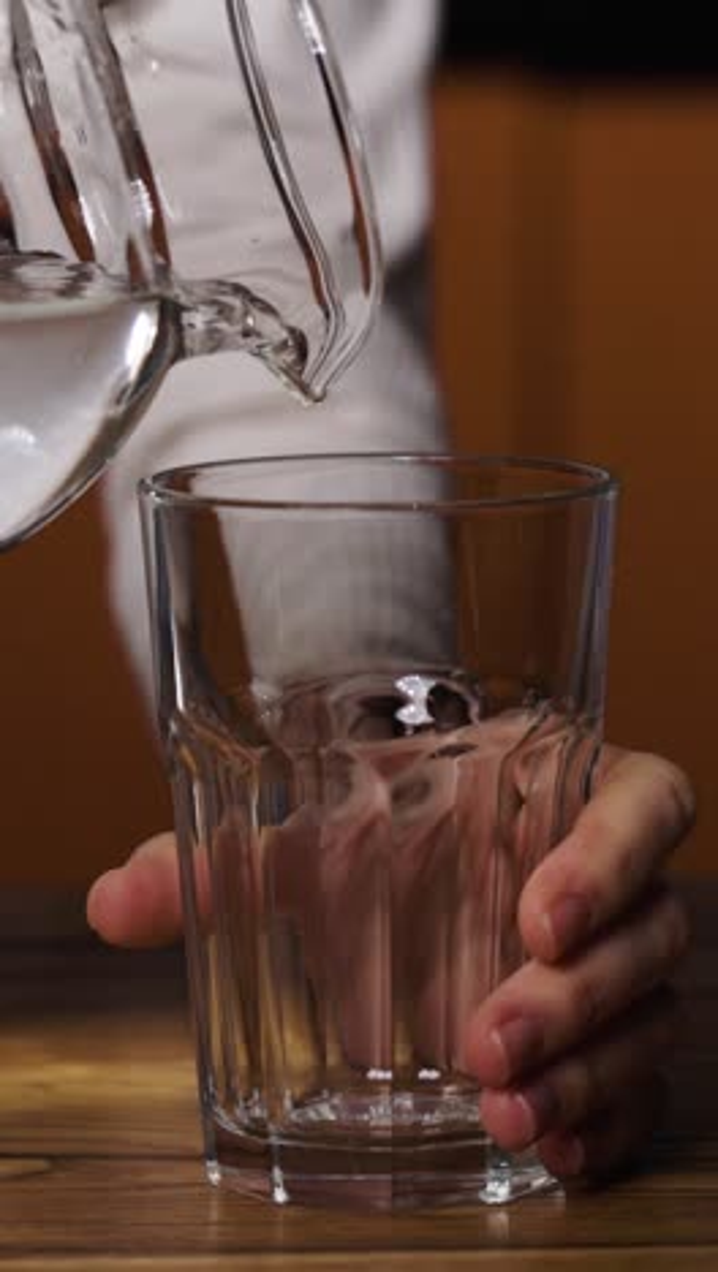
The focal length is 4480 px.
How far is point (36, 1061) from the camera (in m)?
0.91
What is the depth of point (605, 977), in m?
0.86
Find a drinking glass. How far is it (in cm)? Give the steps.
Position in the image: (365, 792)
Edges: (333, 1199), (392, 460)
Span in pixels = √((392 − 333)² + (1199 − 460)²) = 741 px
Physical span ≈ 13.6 cm
Depth = focal length × physical span ÷ span in pixels = 4480 × 13.6 ÷ 741 = 82.2 cm
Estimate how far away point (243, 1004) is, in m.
0.83
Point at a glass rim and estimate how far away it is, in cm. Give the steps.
Position in the image: (382, 457)
Edges: (142, 485), (616, 479)
Span in pixels = √((616 − 142)² + (485 − 479)²) = 474 px
Physical span ≈ 8.7 cm
Depth = focal length × physical span ÷ span in pixels = 4480 × 8.7 ÷ 474 = 82.2 cm
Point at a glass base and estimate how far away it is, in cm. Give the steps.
Position in the image: (373, 1170)
Edges: (208, 1164), (556, 1183)
Span in pixels = √((556 − 208)² + (1183 − 1164)²) = 349 px
Physical span ≈ 6.3 cm
Depth = focal length × physical span ÷ span in pixels = 4480 × 6.3 ÷ 349 = 80.9 cm
